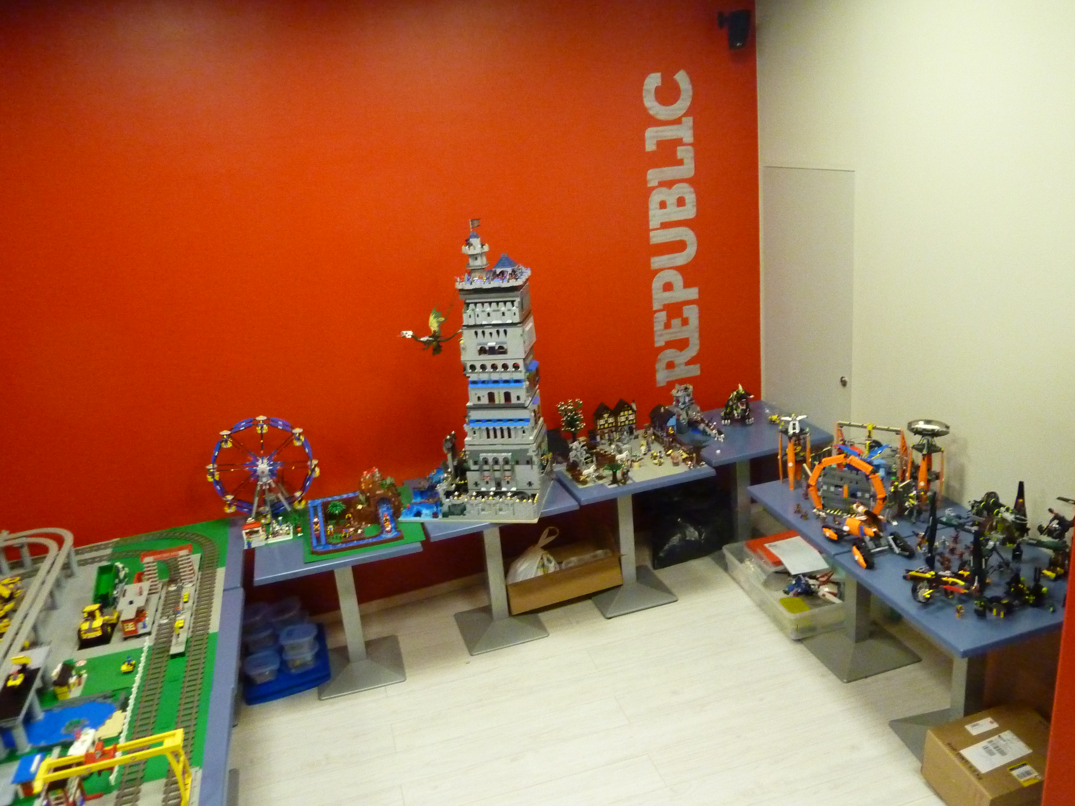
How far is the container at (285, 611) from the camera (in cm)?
423.7
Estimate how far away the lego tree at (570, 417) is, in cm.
433.2
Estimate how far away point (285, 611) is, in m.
4.197
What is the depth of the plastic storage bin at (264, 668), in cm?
398.8
